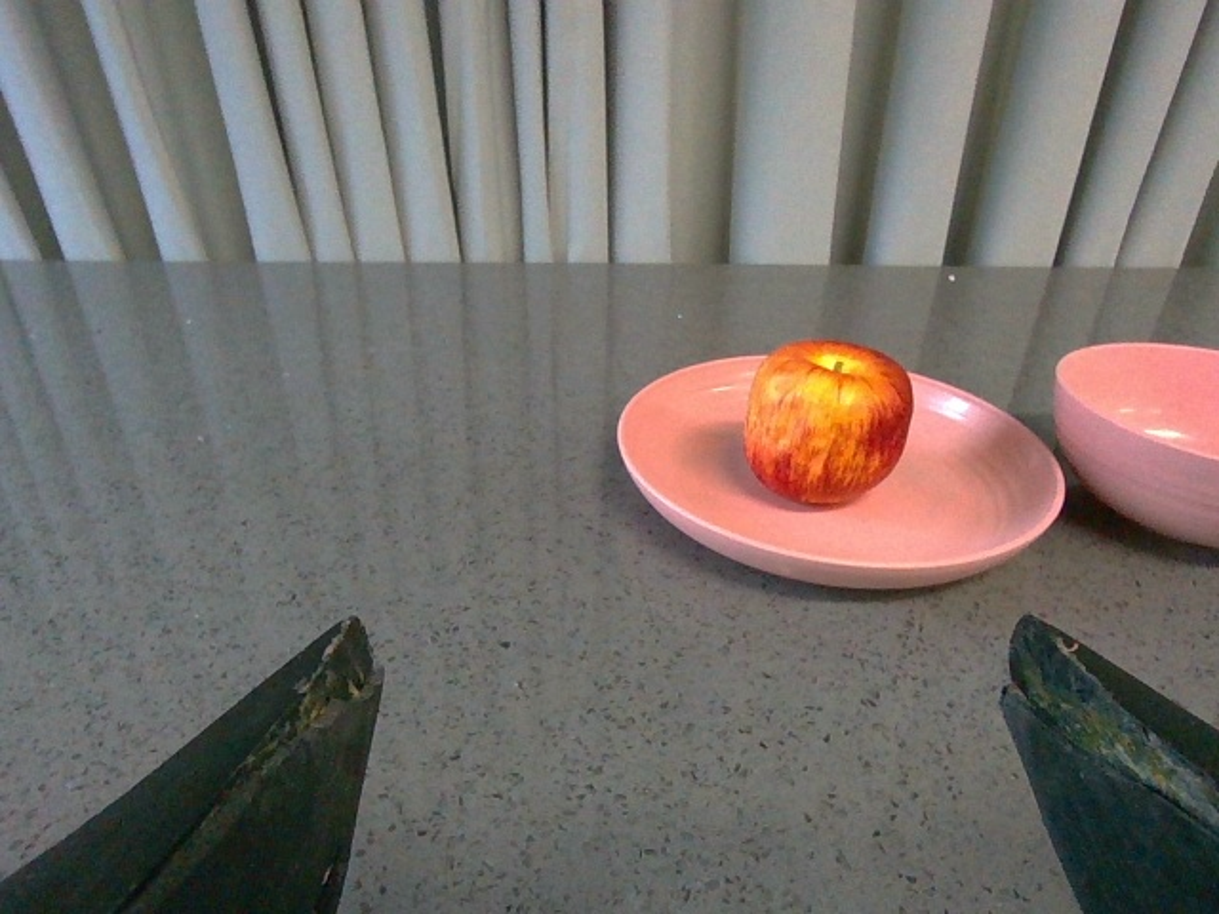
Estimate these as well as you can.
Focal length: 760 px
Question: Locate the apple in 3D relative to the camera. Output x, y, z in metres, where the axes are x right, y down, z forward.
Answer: [0.088, -0.027, 0.301]

